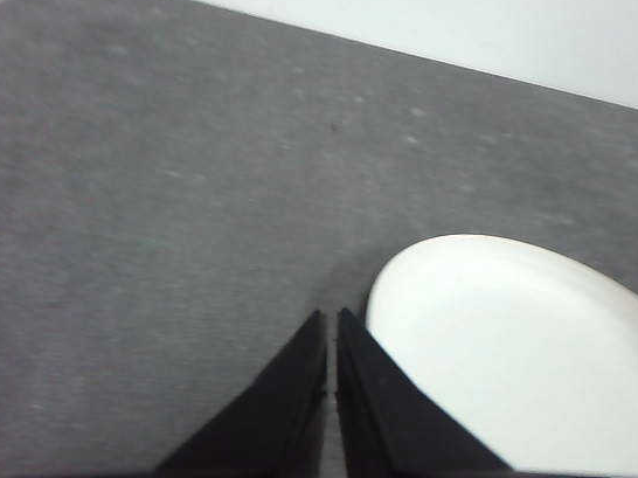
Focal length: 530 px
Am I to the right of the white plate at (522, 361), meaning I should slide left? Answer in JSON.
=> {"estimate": false}
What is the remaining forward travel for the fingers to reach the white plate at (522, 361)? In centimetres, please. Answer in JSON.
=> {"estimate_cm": 14.1}
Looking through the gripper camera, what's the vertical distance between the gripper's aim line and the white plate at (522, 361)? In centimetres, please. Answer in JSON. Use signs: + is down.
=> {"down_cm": 11.9}
